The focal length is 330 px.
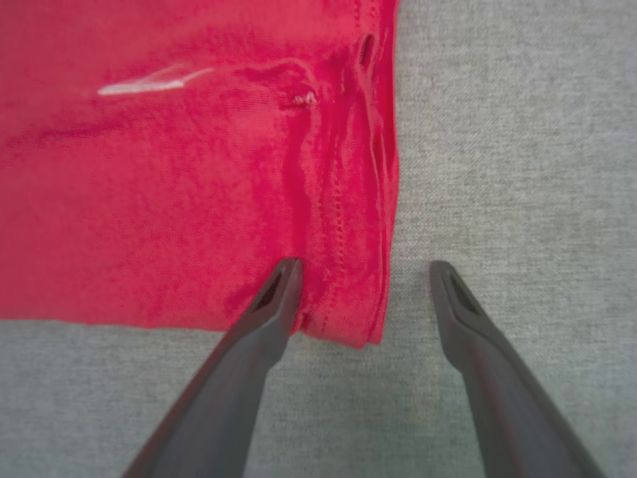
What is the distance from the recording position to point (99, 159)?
0.11 m

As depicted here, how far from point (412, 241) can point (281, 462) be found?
85 mm

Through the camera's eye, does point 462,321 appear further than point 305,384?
No

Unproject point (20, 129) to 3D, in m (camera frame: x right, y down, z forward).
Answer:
(-0.103, -0.038, 0.118)

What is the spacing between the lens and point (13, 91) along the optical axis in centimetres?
12.1

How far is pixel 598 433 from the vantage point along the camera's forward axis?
9.1cm

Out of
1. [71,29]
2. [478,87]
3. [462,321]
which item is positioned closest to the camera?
[462,321]

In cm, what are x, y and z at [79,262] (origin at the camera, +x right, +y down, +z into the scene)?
(-7.9, 0.8, 11.5)

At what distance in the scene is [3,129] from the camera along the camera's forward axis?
0.12 metres

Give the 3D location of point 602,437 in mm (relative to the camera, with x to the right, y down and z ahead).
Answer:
(89, 63, 91)

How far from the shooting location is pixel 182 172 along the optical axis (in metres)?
0.11

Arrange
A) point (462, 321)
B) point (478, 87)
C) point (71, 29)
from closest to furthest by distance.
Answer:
1. point (462, 321)
2. point (478, 87)
3. point (71, 29)

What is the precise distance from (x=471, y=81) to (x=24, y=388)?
0.621 ft

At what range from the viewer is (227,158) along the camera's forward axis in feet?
0.35

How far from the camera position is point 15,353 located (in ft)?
0.41

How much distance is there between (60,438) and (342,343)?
11.2 centimetres

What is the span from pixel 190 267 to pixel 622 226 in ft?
0.45

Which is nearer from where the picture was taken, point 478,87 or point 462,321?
point 462,321

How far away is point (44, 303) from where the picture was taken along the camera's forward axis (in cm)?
11.8

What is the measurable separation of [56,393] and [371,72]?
0.509 ft

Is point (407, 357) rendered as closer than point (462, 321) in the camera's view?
No

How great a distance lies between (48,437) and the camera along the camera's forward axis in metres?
0.12

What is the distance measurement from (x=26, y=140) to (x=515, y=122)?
0.535 ft
